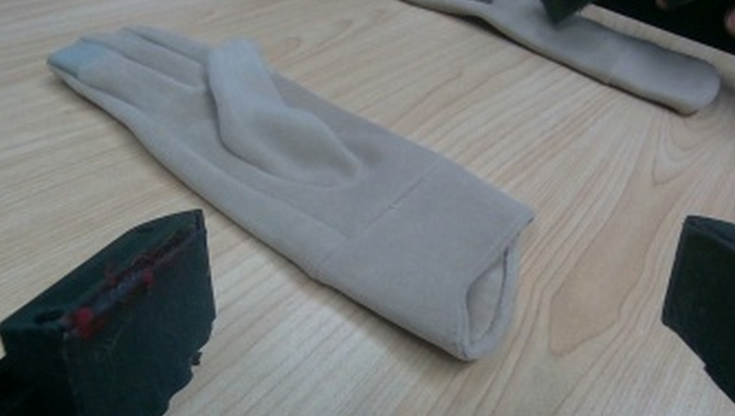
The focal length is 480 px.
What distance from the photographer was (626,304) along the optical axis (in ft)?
0.561

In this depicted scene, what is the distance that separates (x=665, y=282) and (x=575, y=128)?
0.111m

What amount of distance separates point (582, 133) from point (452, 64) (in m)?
0.094

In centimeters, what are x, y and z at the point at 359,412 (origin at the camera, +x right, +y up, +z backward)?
(-0.2, -5.8, -13.4)

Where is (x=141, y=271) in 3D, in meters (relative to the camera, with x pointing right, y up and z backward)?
(-0.032, -0.009, -0.070)

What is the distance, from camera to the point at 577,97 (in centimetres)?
29.2

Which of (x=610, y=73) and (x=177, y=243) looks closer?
(x=177, y=243)

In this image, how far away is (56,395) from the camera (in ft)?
0.191

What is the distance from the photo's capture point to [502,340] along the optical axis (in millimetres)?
156

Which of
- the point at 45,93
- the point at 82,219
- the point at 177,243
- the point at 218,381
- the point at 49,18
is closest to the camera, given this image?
the point at 177,243

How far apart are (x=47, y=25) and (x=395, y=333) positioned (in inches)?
10.98

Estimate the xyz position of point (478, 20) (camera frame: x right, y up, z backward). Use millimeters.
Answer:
(87, 146, -370)

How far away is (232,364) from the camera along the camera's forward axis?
5.58 inches

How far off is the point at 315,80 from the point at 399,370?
0.594 ft

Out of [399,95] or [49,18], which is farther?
[49,18]

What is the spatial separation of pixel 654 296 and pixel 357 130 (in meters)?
0.148

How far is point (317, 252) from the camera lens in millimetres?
174

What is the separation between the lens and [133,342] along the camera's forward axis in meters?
0.067

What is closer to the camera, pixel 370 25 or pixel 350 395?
pixel 350 395

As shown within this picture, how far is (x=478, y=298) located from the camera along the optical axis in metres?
0.167

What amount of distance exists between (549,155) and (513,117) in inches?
1.39

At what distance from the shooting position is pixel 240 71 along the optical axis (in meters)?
0.239

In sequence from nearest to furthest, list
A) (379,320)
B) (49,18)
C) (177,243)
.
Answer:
1. (177,243)
2. (379,320)
3. (49,18)
